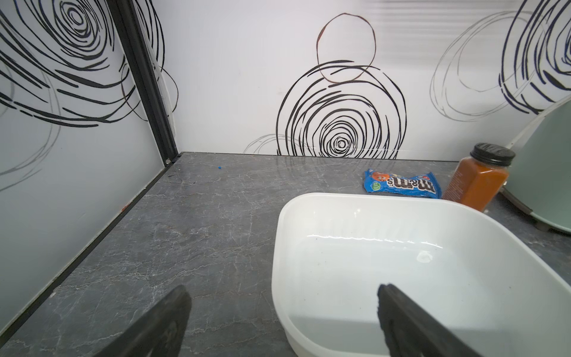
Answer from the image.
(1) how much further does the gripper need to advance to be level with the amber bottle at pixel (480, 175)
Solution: 18.4 centimetres
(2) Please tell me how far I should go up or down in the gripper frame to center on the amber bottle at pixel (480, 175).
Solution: down: 2.9 centimetres
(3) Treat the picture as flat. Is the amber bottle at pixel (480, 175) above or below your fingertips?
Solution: above
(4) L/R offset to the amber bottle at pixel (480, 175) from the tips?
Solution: right: 27.1 centimetres
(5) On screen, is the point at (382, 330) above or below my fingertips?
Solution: below
